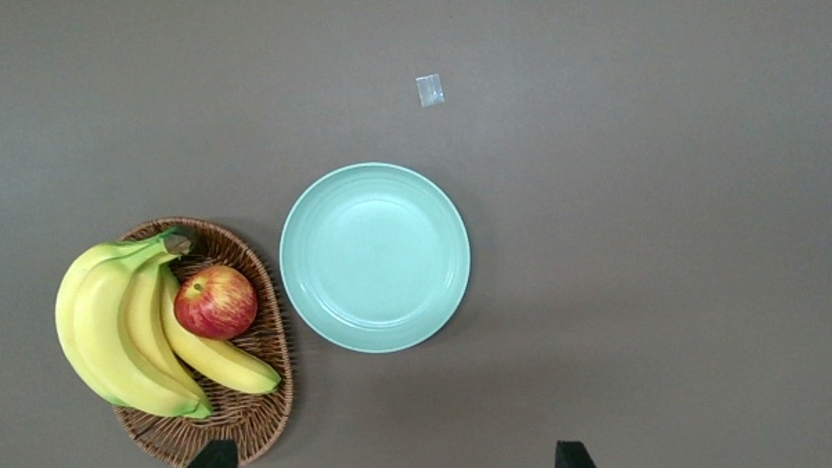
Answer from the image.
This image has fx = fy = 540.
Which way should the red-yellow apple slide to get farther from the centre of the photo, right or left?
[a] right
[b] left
b
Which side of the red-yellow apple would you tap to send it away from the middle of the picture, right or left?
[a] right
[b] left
a
